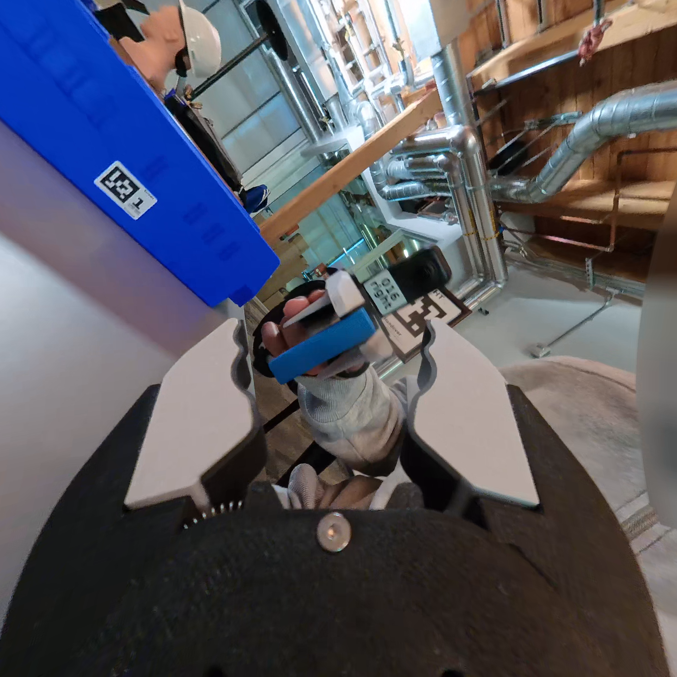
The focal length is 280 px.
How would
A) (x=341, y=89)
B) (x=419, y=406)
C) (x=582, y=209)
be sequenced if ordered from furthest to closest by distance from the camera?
(x=341, y=89) > (x=582, y=209) > (x=419, y=406)

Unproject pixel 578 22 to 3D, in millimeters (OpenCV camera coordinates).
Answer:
(1570, -2066, 1858)

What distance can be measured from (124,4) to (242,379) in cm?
485.0

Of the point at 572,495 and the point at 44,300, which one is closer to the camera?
the point at 572,495

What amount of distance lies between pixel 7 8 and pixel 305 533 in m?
0.367

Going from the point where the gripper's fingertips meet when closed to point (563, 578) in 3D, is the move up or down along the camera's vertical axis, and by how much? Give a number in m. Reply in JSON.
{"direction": "down", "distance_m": 0.049}

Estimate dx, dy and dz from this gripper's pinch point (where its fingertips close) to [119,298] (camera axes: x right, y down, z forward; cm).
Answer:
(-15.5, -2.0, 5.9)

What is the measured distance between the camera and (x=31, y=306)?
0.138 metres

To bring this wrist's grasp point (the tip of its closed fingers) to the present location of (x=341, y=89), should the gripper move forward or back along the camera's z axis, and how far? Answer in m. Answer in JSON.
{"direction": "forward", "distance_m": 3.787}

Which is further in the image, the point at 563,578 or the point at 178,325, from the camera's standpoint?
the point at 178,325

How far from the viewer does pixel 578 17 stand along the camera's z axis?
1.927 metres

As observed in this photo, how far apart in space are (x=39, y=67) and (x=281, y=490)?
0.454m

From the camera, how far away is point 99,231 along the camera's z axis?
23.9 centimetres

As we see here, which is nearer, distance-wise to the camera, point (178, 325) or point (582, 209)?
point (178, 325)

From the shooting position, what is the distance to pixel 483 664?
0.122 ft

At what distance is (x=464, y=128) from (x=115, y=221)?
274.5 cm

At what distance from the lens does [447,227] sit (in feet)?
11.612

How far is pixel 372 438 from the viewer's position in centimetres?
38.9

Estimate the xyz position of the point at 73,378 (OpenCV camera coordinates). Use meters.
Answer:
(-0.123, 0.018, 0.132)

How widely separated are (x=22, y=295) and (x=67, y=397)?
0.060 meters

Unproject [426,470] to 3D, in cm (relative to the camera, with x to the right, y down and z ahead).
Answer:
(2.1, 3.2, 6.9)

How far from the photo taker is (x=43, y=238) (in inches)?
6.93

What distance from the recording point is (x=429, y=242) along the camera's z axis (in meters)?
3.656

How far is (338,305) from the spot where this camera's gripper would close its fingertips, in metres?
0.017

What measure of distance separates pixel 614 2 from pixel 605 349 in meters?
2.261

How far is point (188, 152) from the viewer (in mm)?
259

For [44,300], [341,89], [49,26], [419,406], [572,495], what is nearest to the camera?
[572,495]
